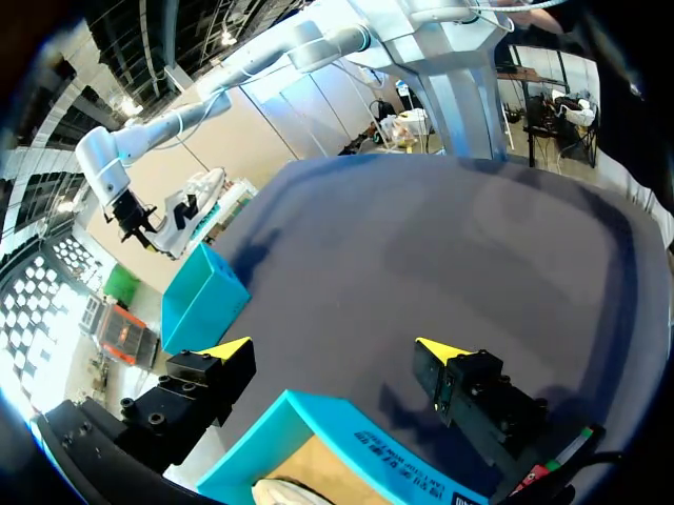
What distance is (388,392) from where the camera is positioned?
287 mm

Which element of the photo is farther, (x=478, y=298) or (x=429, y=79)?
(x=429, y=79)

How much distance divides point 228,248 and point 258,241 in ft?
0.779

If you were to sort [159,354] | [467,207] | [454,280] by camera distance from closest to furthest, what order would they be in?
[454,280]
[467,207]
[159,354]

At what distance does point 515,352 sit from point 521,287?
0.107m

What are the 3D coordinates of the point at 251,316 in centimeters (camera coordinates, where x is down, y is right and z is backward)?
(15.7, -22.6, -55.9)

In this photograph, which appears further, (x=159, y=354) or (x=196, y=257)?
(x=159, y=354)

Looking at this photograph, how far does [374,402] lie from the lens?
0.939 ft

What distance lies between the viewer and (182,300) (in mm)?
782

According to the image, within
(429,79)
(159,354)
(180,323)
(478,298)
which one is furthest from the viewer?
(159,354)

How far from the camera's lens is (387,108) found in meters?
2.365

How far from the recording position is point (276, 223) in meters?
0.802

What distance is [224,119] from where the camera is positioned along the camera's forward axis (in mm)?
1741

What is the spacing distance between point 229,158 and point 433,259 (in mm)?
2289

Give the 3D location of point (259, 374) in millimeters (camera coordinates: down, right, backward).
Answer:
(258, -167, -428)

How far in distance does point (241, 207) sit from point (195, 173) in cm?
67.7

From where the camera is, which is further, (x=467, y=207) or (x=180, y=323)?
(x=180, y=323)

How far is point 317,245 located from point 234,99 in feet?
7.057

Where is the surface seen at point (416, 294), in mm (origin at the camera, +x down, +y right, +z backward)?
(63, 141, -365)

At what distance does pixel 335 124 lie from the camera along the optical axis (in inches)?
96.85

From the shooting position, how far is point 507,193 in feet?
1.201

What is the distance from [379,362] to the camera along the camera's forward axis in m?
0.325

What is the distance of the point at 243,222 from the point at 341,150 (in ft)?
7.035
